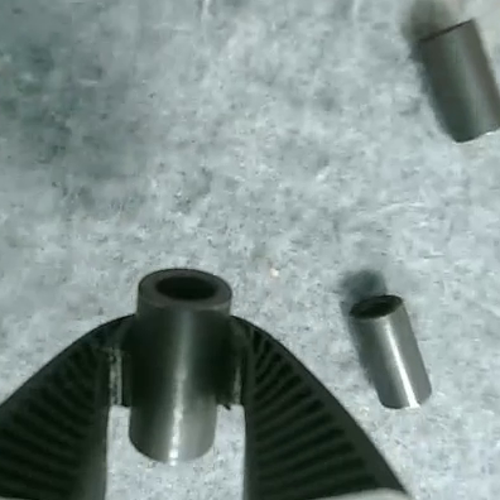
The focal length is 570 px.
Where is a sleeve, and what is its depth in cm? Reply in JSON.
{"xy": [182, 365], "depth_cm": 11.3}
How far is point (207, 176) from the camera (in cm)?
18.1
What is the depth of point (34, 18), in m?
0.17
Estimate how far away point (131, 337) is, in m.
0.12
